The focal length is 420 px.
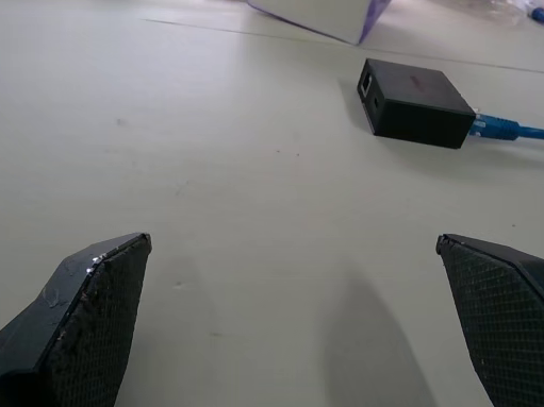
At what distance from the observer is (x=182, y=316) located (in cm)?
10.6

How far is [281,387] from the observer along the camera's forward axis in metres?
0.098

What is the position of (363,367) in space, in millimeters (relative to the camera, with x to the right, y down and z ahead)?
(23, 42, 107)

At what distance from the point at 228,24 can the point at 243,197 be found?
0.177 metres

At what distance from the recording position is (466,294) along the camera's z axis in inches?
3.57

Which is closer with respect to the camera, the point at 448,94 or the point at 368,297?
the point at 368,297

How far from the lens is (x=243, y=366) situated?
0.100m

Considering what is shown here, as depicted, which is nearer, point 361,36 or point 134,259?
point 134,259

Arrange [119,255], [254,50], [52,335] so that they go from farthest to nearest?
[254,50], [119,255], [52,335]

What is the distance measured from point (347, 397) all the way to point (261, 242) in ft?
0.172

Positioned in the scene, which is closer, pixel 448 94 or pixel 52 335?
pixel 52 335

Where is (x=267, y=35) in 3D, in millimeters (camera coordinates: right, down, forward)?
(-3, -112, 283)

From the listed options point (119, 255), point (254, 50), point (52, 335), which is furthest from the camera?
point (254, 50)

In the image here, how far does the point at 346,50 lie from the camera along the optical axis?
0.969 feet

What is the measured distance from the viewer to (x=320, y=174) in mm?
172

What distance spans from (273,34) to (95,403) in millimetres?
264

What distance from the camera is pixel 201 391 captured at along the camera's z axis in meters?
0.092

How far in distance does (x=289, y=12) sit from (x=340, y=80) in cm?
8.2

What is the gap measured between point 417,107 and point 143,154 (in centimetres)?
12.8

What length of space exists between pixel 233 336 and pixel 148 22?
216 millimetres

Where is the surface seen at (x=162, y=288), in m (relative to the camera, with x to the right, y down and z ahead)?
(-0.029, 0.023, 0.111)

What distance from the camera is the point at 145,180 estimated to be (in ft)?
0.472

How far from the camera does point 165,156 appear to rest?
0.156m
